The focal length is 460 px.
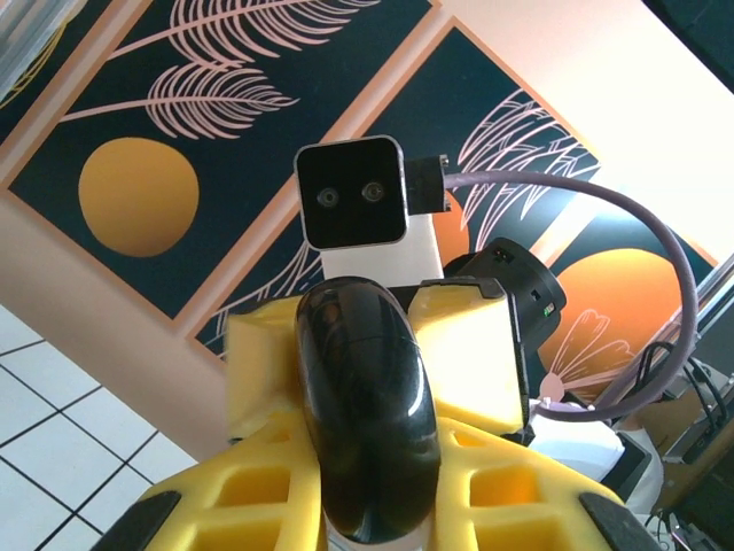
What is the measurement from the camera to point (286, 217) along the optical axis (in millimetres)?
685

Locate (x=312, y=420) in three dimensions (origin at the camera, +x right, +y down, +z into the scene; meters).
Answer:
(-0.009, 0.025, 0.080)

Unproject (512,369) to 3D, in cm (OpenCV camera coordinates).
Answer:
(3.6, 2.2, 11.1)

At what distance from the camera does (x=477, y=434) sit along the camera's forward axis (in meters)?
0.082

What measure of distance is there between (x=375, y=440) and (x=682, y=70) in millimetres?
845

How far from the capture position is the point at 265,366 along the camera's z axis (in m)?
0.104

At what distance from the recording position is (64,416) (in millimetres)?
540

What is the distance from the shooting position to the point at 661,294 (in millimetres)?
715

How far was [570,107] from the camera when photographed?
679 millimetres

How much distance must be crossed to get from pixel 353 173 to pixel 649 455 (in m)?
0.405

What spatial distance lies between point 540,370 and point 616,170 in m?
0.331

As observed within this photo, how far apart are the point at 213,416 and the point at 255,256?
260 mm

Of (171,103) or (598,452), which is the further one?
(171,103)

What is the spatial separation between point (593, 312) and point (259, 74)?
24.71 inches

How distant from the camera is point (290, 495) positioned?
66mm

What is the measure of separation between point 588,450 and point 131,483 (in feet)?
1.622

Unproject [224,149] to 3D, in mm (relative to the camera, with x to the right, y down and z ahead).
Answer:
(-209, -190, 672)

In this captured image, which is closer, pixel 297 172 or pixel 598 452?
pixel 297 172

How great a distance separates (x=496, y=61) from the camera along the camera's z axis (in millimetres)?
669

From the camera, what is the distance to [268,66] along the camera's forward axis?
66.0 cm

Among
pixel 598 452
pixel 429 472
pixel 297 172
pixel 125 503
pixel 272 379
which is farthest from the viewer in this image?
pixel 125 503

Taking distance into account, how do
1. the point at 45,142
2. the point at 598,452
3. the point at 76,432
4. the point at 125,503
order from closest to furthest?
the point at 598,452 → the point at 125,503 → the point at 76,432 → the point at 45,142

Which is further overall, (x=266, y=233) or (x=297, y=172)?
(x=266, y=233)
